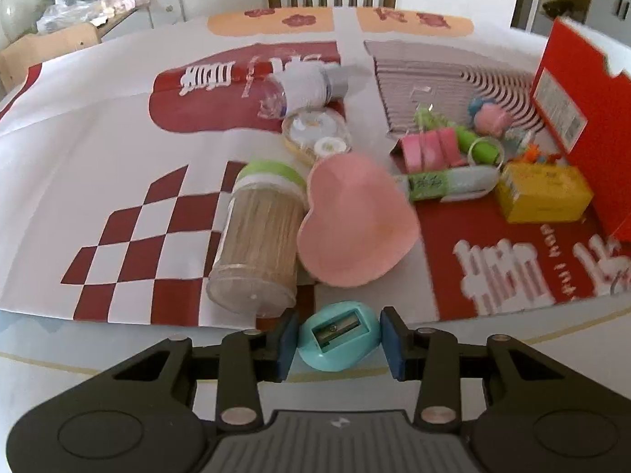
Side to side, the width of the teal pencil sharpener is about 3.6 cm.
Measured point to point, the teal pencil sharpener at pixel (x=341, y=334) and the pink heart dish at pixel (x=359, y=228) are 6.6 cm apart.
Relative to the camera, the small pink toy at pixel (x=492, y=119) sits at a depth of 26.1 cm.
